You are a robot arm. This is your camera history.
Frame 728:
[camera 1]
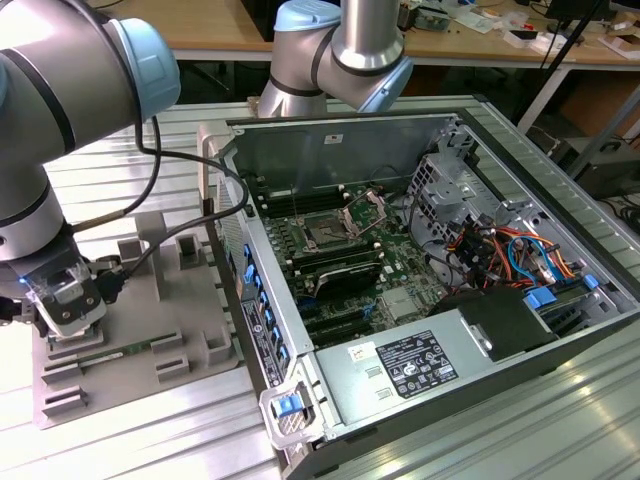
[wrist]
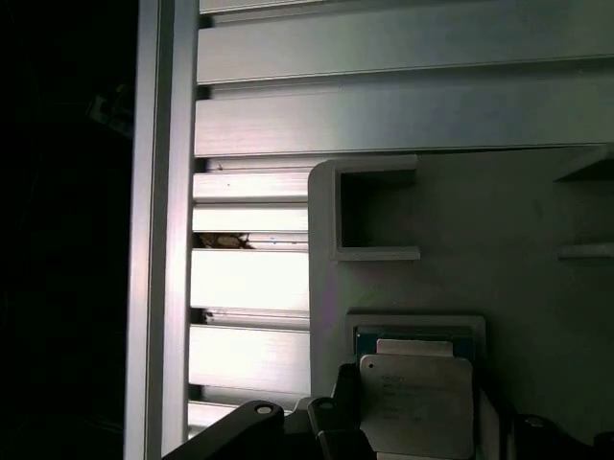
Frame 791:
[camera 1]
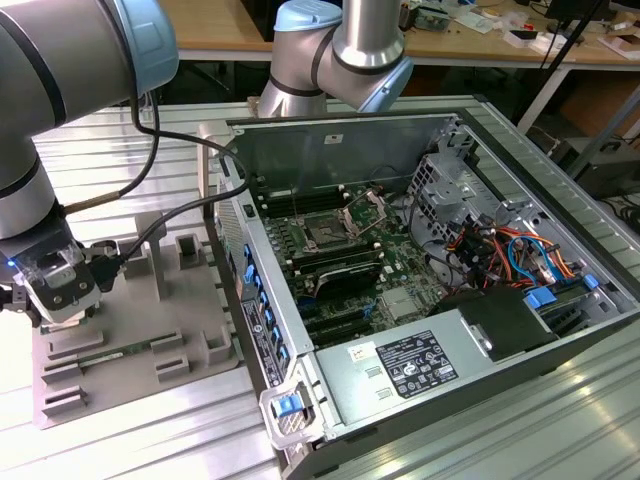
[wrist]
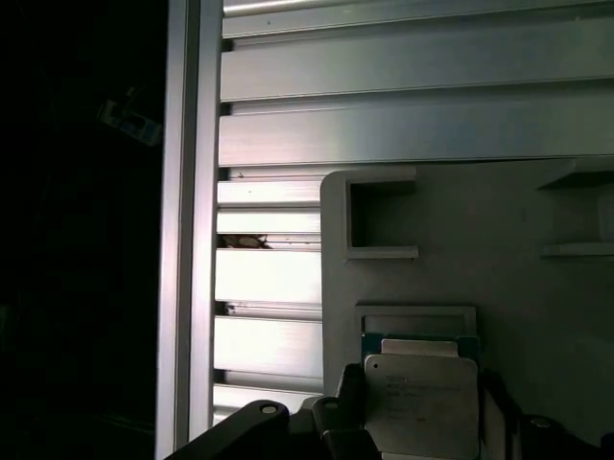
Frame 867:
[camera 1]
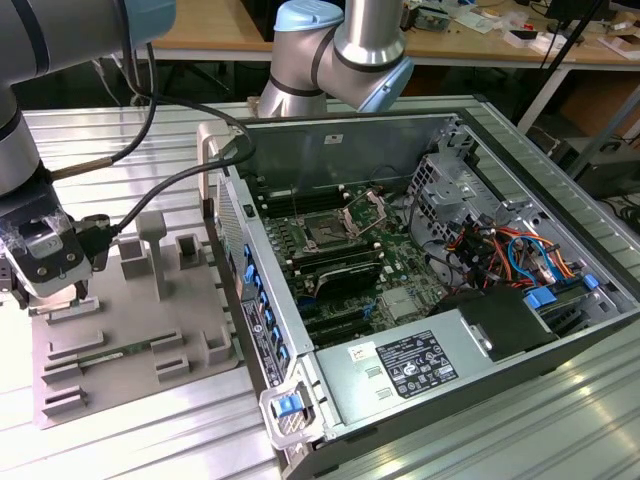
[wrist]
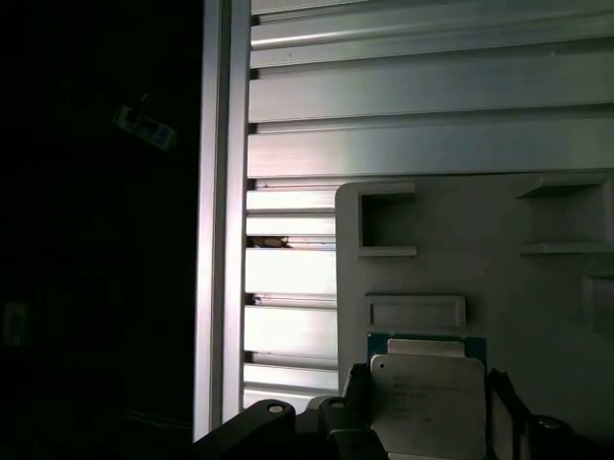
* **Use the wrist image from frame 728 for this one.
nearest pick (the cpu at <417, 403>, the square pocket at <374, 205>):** cpu
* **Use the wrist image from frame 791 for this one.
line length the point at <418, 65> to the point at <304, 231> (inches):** 4.2
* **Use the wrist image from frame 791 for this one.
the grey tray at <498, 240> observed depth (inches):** 6.9
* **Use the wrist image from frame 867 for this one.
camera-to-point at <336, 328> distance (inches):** 9.5
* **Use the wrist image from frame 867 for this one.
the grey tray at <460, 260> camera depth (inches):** 8.5
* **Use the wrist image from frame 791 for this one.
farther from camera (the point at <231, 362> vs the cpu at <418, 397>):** point at <231, 362>
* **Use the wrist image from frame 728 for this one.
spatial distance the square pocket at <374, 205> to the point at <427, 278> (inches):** 1.5
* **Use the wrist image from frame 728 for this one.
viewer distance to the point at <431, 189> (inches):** 6.4
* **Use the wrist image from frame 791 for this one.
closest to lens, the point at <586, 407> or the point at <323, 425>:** point at <323, 425>
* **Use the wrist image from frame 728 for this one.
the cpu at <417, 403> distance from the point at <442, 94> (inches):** 5.2
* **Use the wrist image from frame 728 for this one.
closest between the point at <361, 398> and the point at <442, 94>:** point at <361, 398>
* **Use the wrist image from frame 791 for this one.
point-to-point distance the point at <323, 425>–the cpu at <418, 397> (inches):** 1.7
